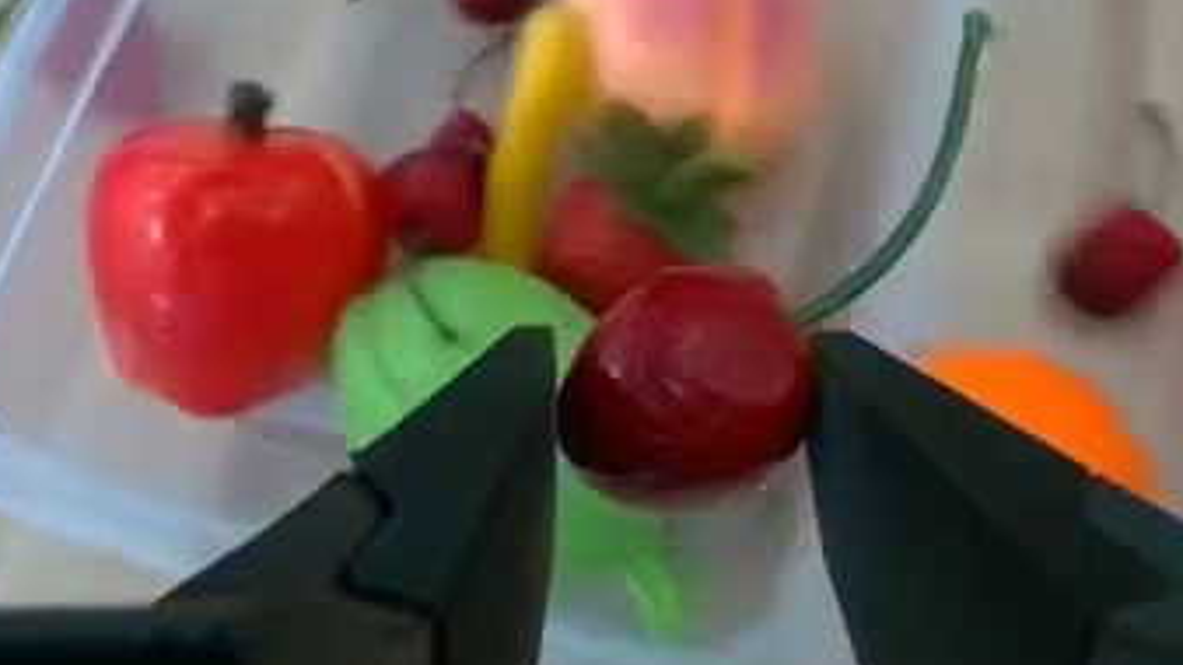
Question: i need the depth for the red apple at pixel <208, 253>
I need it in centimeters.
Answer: 20 cm.

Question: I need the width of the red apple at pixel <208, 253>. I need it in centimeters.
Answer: 5 cm.

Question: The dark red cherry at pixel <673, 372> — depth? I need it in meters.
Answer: 0.10 m.

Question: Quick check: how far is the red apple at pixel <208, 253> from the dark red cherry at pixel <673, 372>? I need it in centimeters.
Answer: 13 cm.

